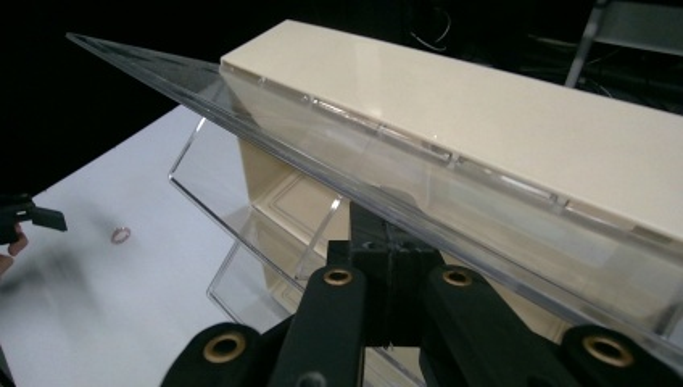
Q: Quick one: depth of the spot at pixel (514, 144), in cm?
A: Approx. 14.5 centimeters.
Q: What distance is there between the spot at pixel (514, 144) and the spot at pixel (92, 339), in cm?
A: Approx. 48.0 centimeters.
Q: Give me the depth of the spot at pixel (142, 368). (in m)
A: Approx. 0.369 meters.
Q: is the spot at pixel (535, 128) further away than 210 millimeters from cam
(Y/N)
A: N.
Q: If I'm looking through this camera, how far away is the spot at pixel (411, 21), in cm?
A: Approx. 158.0 centimeters.
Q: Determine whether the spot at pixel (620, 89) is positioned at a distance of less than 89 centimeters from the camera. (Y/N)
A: N.
